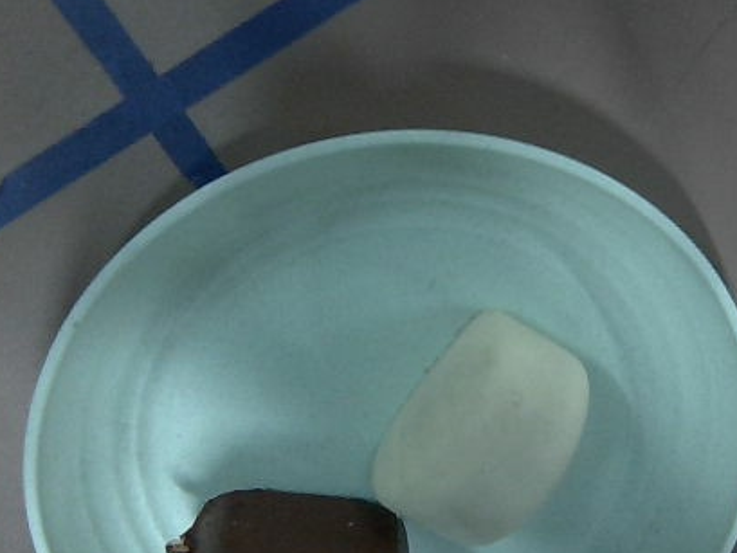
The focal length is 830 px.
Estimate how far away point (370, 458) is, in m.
0.249
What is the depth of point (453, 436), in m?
0.232
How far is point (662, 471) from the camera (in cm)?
26.0
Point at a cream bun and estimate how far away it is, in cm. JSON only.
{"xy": [483, 429], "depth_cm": 23.1}
